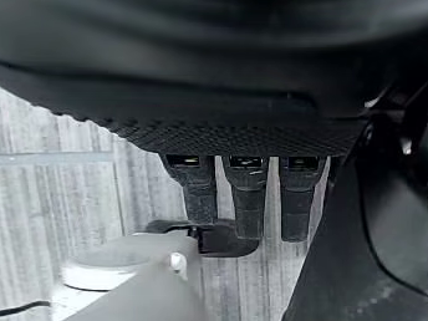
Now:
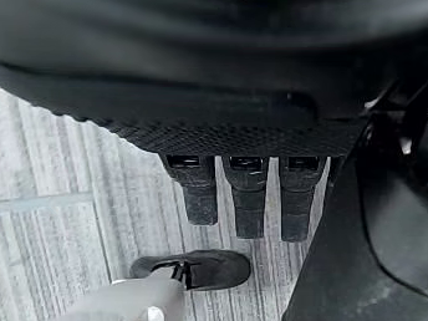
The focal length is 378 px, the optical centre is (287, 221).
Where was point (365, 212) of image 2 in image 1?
on the gripper
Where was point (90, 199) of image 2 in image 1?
[110, 159]
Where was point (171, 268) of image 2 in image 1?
[184, 230]
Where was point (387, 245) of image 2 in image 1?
on the gripper
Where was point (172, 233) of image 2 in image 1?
hidden
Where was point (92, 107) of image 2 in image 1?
on the gripper
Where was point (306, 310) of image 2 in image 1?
on the gripper
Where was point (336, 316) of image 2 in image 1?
on the gripper
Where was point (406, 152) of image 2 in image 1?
on the gripper
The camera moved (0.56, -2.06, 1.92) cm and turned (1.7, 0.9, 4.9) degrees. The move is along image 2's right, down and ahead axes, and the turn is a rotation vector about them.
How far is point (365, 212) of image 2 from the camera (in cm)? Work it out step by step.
In image 1: it moves with the camera, so can't triangulate
Depth by eye: about 6.0 cm
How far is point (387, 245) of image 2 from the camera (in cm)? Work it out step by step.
In image 1: it moves with the camera, so can't triangulate
Depth by eye: about 5.7 cm
